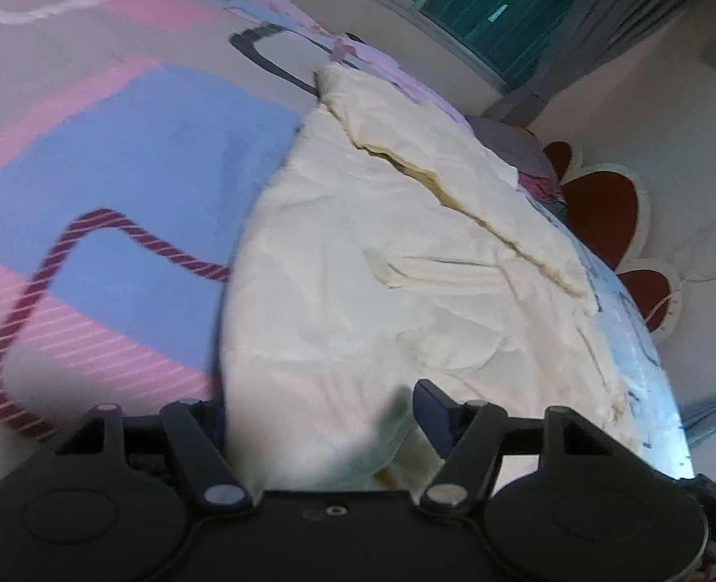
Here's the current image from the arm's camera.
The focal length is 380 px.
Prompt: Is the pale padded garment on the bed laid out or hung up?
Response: Laid out

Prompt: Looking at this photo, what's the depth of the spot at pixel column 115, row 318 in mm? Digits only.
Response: 125

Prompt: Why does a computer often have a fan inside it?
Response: A fan moves air over the hot parts to keep them from overheating.

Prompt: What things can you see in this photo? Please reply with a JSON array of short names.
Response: ["cream garment", "bed", "patterned bed sheet", "curtain", "window", "wall", "black gripper"]

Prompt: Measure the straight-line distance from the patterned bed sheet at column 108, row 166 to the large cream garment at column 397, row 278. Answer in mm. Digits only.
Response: 174

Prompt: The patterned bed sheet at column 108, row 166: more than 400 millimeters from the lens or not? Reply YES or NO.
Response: NO

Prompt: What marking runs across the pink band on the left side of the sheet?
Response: Thin diagonal stripes

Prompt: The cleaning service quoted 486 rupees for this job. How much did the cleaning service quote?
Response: 486 rupees

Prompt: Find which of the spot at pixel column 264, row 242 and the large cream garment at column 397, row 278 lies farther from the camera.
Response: large cream garment at column 397, row 278

